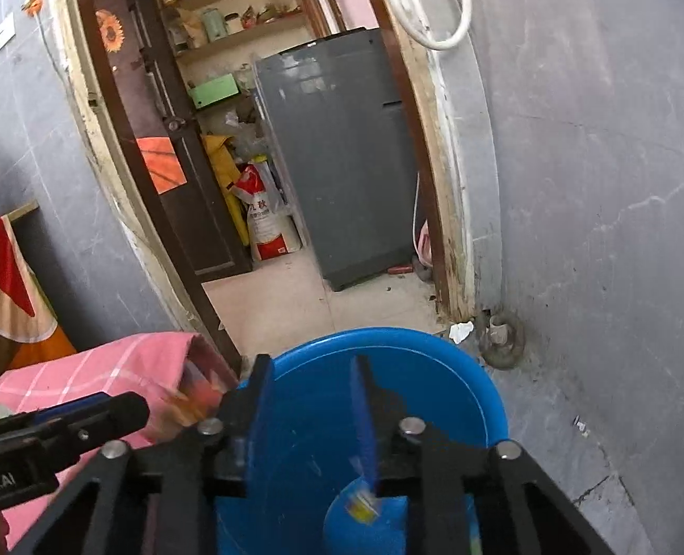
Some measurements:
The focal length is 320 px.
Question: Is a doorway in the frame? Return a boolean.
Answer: True

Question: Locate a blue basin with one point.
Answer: <420, 351>

